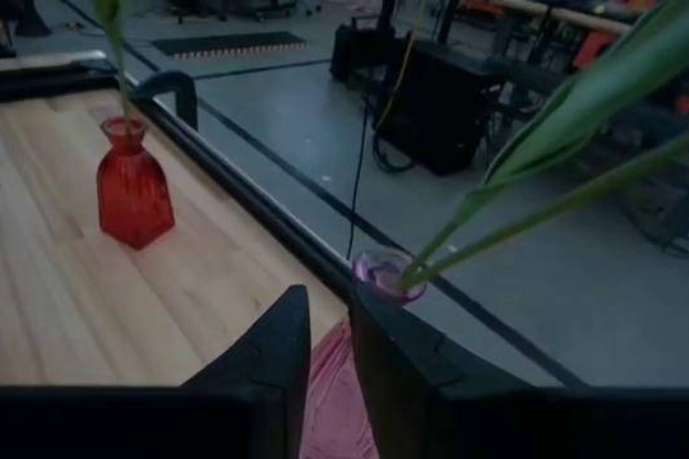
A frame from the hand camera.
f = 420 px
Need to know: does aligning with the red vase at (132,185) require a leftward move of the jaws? yes
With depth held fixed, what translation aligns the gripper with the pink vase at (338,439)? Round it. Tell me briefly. 1 inch right and 6 inches down, roughly.
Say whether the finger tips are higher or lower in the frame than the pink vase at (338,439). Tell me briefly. The finger tips are higher in the frame.
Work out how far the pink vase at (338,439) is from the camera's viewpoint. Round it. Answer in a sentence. I'd estimate 10 inches.
